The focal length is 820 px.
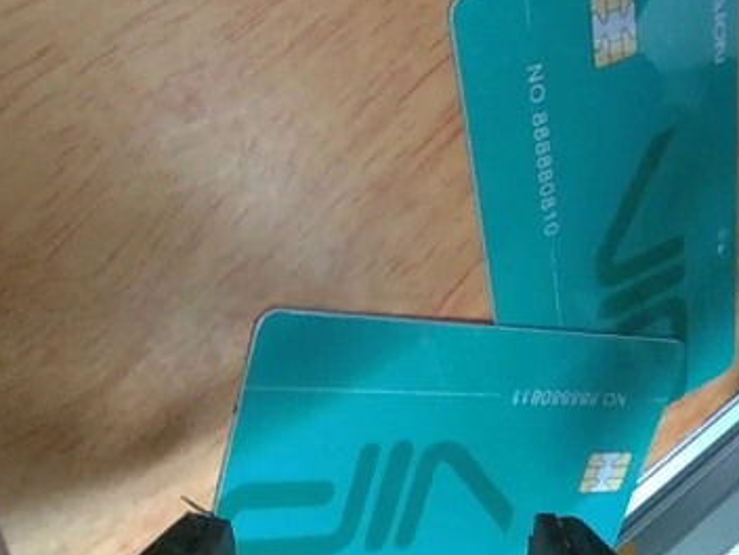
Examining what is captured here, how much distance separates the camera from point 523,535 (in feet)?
0.492

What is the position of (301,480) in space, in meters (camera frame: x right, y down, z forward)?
(-0.010, 0.030, 0.122)

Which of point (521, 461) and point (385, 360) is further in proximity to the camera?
point (521, 461)

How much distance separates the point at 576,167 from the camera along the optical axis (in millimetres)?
127

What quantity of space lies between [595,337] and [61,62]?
9.5 cm

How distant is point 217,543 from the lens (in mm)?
92

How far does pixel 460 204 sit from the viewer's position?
0.390 ft

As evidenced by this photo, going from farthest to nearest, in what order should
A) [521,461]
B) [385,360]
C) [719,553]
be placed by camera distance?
[719,553] → [521,461] → [385,360]

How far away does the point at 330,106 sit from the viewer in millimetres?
104

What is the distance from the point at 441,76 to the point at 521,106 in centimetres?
1.5

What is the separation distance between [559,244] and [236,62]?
0.061 metres

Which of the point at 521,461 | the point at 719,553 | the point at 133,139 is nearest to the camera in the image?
the point at 133,139

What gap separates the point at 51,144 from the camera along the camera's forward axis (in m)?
0.090

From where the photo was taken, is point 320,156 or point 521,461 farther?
point 521,461

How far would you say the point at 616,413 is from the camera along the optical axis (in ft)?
0.492

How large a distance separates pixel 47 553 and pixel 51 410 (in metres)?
0.021

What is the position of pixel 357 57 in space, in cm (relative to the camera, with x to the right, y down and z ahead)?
(-0.1, -2.8, 10.4)

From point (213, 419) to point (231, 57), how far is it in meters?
0.048

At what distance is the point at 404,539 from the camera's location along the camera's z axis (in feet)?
0.447

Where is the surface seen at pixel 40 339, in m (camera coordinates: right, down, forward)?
(-0.039, 0.007, 0.097)

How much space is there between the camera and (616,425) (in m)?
0.151

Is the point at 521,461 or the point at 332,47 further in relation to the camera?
the point at 521,461

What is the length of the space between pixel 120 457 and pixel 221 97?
0.158ft
